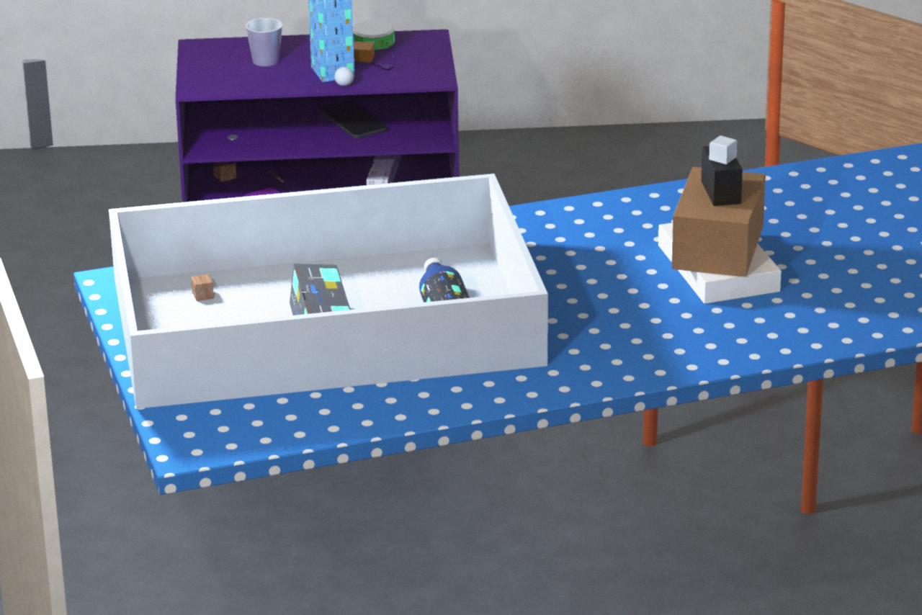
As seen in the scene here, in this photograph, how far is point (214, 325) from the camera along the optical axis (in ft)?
13.072

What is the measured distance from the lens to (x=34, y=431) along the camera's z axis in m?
3.756

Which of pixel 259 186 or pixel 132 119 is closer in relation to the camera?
pixel 259 186

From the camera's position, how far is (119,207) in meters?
6.511

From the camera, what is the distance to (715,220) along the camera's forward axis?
423.2 cm

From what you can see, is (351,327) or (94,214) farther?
(94,214)

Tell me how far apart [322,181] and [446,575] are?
953 mm

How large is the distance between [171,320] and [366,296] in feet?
0.984

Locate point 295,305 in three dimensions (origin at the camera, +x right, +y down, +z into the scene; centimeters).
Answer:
(-24.7, -0.3, 420.5)

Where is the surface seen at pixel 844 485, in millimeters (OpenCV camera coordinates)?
(739, 342, 5430)

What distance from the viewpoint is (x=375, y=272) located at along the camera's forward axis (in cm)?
436.6

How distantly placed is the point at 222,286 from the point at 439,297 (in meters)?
0.375

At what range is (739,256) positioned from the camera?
13.946ft

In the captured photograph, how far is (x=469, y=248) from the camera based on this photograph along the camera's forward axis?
4434 millimetres

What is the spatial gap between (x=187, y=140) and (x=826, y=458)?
55.35 inches

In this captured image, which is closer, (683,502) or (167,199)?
(683,502)

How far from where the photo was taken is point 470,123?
6842 millimetres
